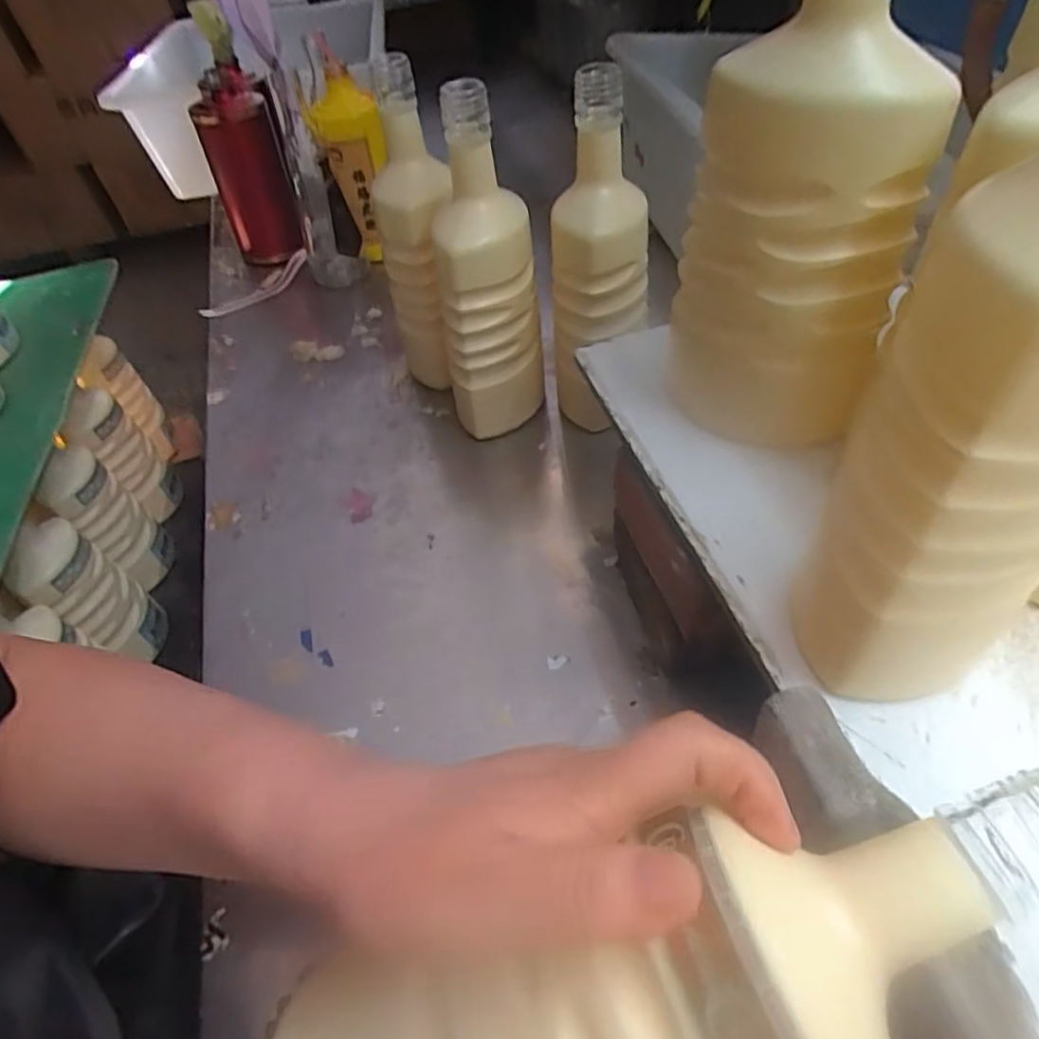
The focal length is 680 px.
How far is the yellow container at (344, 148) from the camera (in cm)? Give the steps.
Endpoints: (318, 33), (377, 263)
Real size ≈ 23.8 cm
Size in the image = √((377 − 318)² + (263 − 33)²) = 237 px
Depth = focal length × real size / size in the image = 680 × 23.8 / 237 = 68.3 cm
